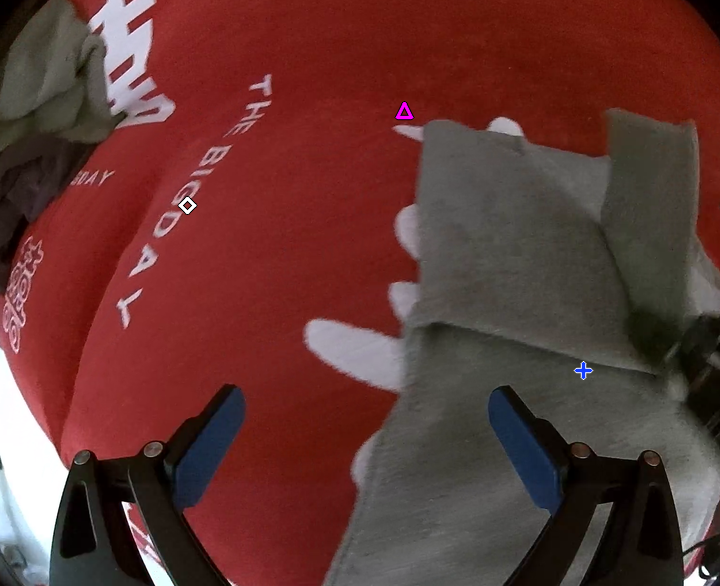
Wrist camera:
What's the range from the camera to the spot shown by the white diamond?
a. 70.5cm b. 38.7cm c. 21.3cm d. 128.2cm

c

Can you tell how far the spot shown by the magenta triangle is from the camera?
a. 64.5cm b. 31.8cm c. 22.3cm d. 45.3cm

c

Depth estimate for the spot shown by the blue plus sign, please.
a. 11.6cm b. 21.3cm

a

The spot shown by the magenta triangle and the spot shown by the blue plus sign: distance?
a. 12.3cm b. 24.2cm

b

